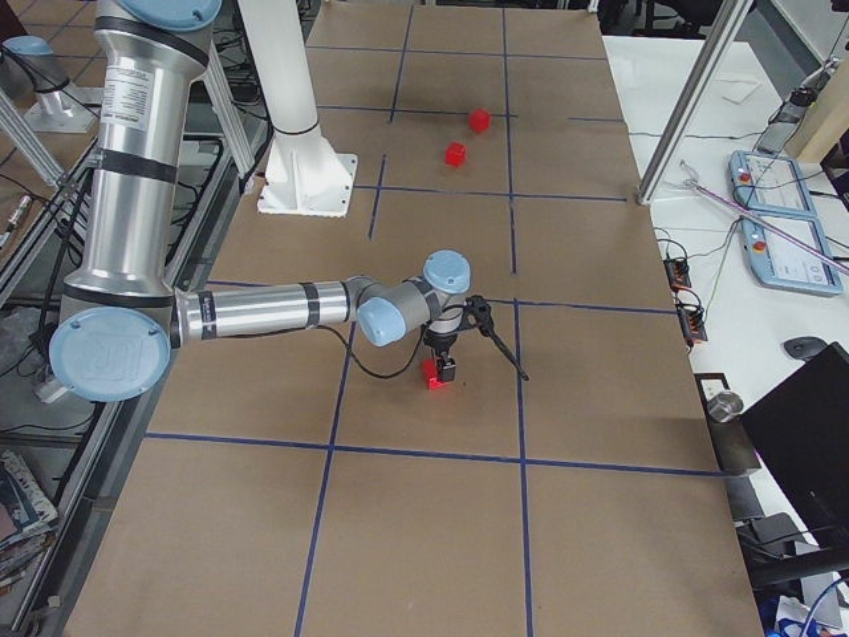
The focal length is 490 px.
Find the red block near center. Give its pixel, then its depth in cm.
(455, 153), 151.8 cm
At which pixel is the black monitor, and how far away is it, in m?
(800, 431), 0.859 m
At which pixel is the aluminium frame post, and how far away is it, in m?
(730, 23), 1.019 m
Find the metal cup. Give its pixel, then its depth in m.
(723, 406), 1.085 m
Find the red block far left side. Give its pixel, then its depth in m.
(479, 118), 1.621 m
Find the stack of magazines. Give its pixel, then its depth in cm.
(28, 519), 152.3 cm
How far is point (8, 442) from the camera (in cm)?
177.6
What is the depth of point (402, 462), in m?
1.006
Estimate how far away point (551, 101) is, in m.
1.750
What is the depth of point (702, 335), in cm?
128.1
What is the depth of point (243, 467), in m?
1.000
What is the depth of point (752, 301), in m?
1.365
